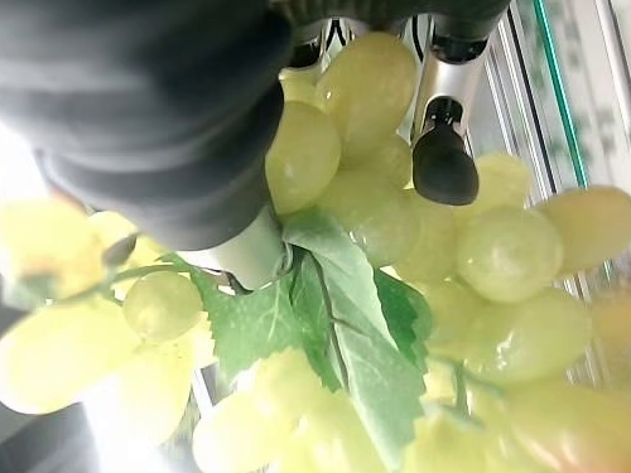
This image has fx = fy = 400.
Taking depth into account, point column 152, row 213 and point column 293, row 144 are 43 mm apart.
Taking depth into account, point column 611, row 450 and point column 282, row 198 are 114 mm apart.
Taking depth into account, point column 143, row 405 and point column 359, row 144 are 112 mm apart.
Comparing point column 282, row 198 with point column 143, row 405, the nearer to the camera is point column 282, row 198.
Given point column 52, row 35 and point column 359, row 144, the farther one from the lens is point column 359, row 144.
